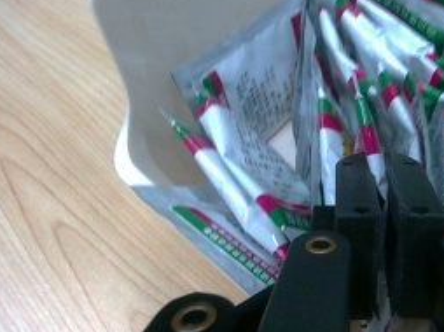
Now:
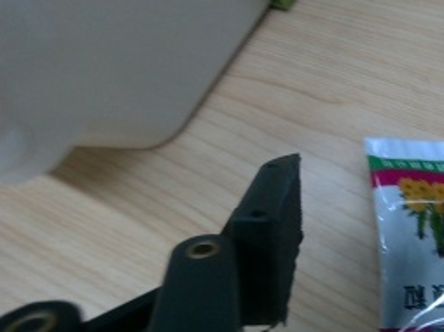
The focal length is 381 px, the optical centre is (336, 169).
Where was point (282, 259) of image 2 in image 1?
on the gripper
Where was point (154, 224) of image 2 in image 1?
out of view
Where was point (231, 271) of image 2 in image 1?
on the gripper
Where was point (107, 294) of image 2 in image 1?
out of view
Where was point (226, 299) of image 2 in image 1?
on the gripper
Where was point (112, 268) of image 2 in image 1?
out of view
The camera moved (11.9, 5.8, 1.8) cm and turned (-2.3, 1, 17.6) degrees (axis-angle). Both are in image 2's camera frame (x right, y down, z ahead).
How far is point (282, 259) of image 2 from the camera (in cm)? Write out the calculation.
In image 1: it moves with the camera, so can't triangulate
Depth by eye ≈ 7.5 cm
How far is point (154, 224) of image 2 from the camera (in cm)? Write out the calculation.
In image 1: out of view, so can't triangulate
Depth by eye ≈ 13.8 cm
